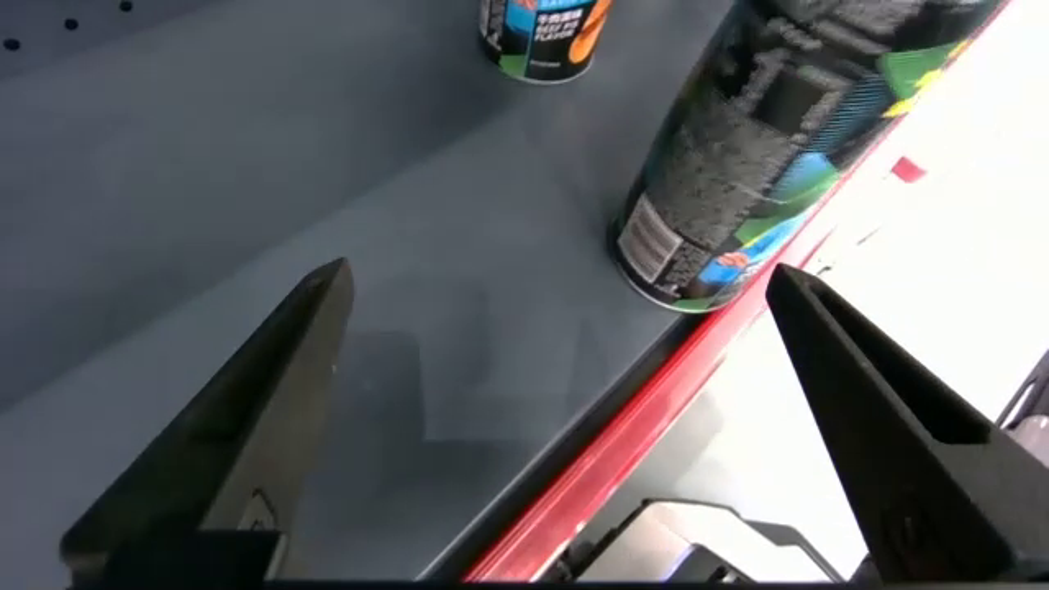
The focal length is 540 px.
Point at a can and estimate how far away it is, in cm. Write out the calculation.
Location: (541, 33)
Opposite edges: (482, 41), (597, 41)
Apparent size = 597 - 482 = 115 px
Real size ≈ 6.1 cm
Depth = focal length · real size / apparent size = 540 · 6.1 / 115 = 28.6 cm
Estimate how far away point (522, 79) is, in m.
0.290
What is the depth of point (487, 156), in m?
0.261
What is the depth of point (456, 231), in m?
0.239
